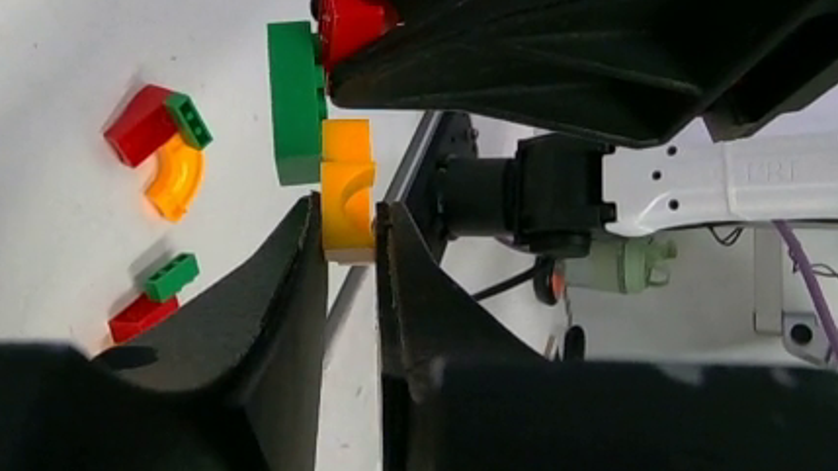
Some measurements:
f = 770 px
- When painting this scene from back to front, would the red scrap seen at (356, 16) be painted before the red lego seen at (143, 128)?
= no
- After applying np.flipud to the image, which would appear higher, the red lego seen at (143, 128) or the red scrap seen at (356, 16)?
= the red lego
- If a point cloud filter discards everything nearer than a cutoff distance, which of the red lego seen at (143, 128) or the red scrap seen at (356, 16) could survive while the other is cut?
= the red lego
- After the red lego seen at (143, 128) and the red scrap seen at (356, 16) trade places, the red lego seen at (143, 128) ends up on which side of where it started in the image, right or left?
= right
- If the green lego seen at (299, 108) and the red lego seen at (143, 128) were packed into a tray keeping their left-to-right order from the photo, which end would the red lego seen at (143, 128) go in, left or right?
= left
